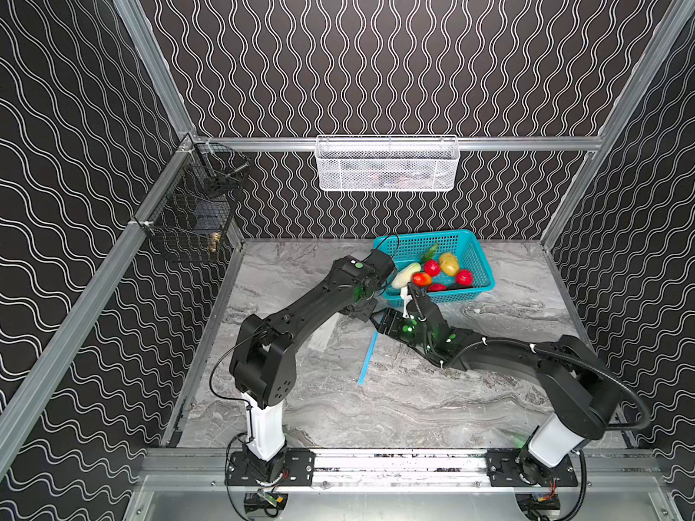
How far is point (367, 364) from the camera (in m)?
0.92
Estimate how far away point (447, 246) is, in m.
1.15
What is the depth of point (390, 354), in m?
0.95
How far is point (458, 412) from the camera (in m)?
0.85
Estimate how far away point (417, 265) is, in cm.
109.6
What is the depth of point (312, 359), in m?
0.94
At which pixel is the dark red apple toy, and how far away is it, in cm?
(432, 268), 107.9 cm
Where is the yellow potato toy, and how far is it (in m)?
(448, 263), 1.103 m
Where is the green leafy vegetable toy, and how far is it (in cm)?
(428, 255), 111.6 cm
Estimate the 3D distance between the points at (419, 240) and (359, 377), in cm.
49.8
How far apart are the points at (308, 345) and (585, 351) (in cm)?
70.3
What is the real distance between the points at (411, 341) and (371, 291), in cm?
18.1
